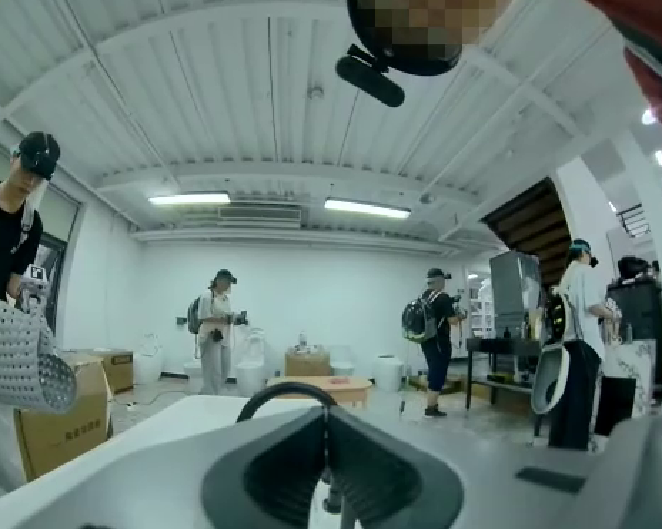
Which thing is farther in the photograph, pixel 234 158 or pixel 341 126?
pixel 234 158

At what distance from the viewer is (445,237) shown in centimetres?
354.9

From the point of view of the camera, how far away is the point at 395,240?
3.753 meters

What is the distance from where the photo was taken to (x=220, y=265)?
357.6 centimetres

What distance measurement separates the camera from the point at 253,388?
2646 mm

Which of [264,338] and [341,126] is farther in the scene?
[264,338]

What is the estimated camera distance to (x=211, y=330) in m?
1.985

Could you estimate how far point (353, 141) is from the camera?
7.338 ft

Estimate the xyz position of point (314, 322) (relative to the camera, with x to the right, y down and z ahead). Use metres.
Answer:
(-0.282, 0.997, 3.543)

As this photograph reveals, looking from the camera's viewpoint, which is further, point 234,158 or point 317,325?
point 317,325

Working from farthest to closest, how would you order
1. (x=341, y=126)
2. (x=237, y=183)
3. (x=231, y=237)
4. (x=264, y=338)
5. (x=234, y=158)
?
1. (x=231, y=237)
2. (x=264, y=338)
3. (x=237, y=183)
4. (x=234, y=158)
5. (x=341, y=126)

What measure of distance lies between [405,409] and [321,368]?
4.034 feet

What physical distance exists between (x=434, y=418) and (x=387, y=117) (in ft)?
10.250

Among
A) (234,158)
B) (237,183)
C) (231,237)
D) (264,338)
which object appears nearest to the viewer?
(234,158)

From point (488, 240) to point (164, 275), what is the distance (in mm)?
6149

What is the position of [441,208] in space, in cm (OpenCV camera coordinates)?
(172.1, -91.2, 317.7)

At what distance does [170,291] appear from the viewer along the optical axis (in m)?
3.302

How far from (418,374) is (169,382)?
4.359 m

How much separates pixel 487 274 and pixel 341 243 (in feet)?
11.524

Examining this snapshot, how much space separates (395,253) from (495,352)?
2.651 metres

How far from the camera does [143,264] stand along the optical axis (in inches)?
131.42

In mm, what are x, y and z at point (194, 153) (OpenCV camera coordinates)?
(-1583, -1373, 2209)

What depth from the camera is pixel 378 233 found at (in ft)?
13.854
